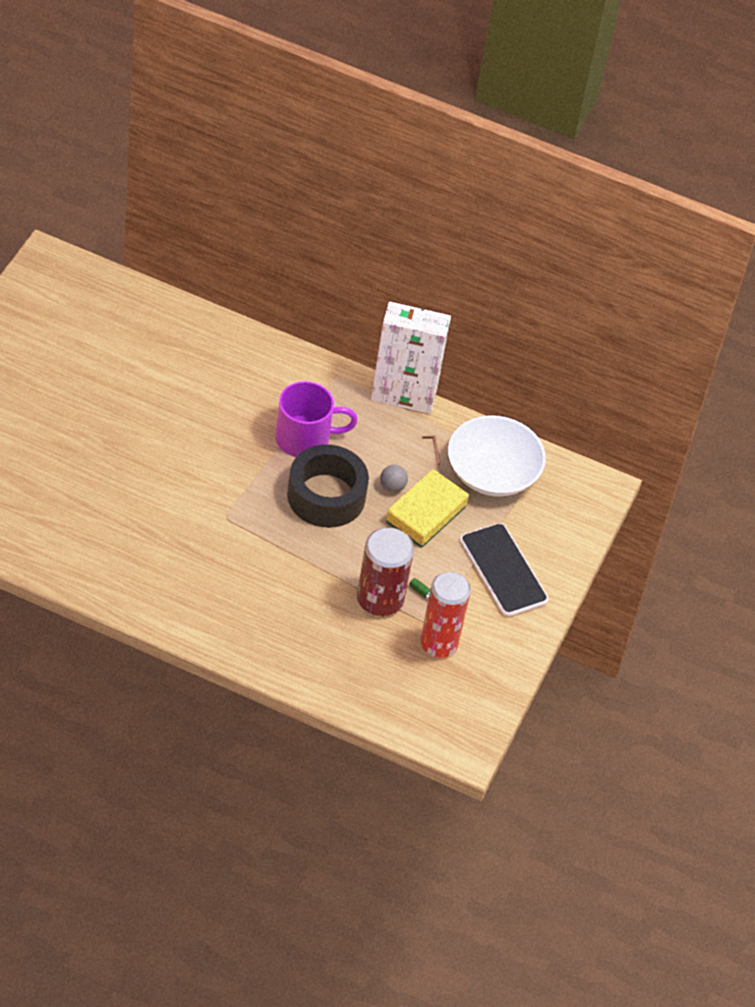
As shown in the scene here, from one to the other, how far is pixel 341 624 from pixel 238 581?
155 millimetres

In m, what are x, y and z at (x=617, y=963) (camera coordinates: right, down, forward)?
(0.399, 0.763, 4.376)

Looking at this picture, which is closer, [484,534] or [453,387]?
[484,534]

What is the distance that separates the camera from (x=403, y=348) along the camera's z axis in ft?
12.22

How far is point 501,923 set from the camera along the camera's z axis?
14.431 ft

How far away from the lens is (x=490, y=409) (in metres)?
4.34

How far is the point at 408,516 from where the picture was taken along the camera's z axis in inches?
144.32

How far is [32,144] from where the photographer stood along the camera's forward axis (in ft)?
17.68

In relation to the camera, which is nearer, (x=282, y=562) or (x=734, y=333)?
(x=282, y=562)

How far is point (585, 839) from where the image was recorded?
4516mm

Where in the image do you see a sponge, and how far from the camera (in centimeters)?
[427, 507], 367.9 centimeters

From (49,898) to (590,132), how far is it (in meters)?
2.14

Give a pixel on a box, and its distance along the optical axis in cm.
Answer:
(410, 357), 373.6 cm

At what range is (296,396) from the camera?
3.75 meters

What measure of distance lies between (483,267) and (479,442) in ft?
1.41

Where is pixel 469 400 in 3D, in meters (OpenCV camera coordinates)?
(0.152, -0.170, 4.348)

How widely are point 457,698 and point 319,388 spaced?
0.51 m

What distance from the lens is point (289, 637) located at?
11.679ft
